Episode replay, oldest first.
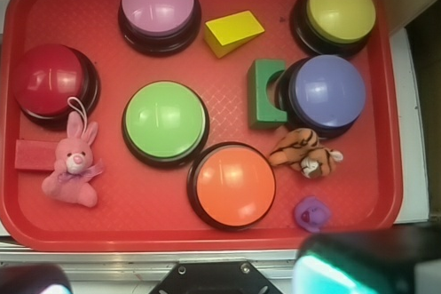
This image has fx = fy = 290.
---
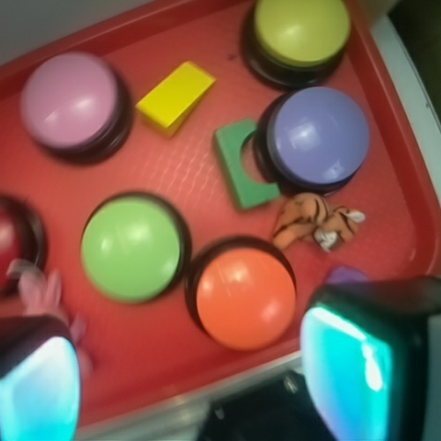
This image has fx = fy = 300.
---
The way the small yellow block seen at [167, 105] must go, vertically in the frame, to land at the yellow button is up.
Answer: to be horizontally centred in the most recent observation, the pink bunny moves right.
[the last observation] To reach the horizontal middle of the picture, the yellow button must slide left.
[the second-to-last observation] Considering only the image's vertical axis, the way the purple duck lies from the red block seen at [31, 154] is down.
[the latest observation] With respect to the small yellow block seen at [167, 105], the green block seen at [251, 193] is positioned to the right in the frame.
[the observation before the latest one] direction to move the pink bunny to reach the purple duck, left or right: right
